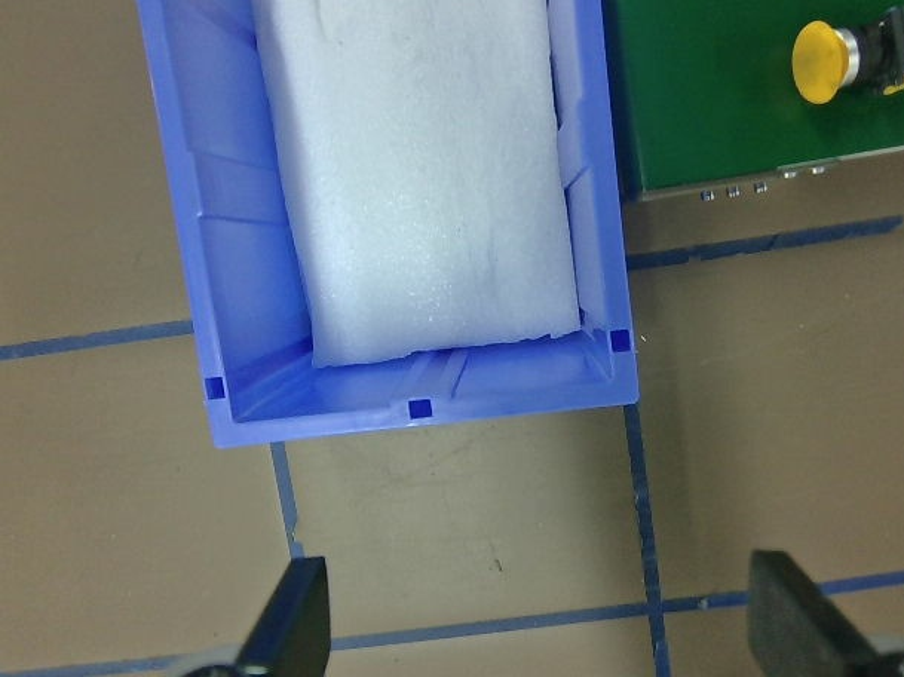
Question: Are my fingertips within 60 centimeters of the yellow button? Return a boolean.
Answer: True

